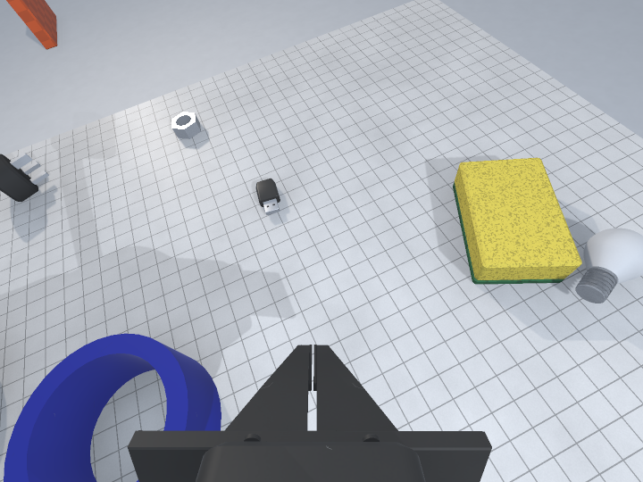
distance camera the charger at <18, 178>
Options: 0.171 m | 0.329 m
0.329 m
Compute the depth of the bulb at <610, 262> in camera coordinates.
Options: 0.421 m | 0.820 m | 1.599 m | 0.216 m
0.216 m
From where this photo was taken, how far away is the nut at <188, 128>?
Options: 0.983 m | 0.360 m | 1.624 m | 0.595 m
0.360 m
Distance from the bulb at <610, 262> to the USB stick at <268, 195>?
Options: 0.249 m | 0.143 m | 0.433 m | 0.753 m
0.249 m
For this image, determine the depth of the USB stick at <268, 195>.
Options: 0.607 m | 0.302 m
0.302 m
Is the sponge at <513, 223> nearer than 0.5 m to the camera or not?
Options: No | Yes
Yes
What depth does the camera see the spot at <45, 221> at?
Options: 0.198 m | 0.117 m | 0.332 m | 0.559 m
0.332 m
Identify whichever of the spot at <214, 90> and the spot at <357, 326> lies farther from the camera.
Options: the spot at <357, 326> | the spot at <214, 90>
the spot at <214, 90>
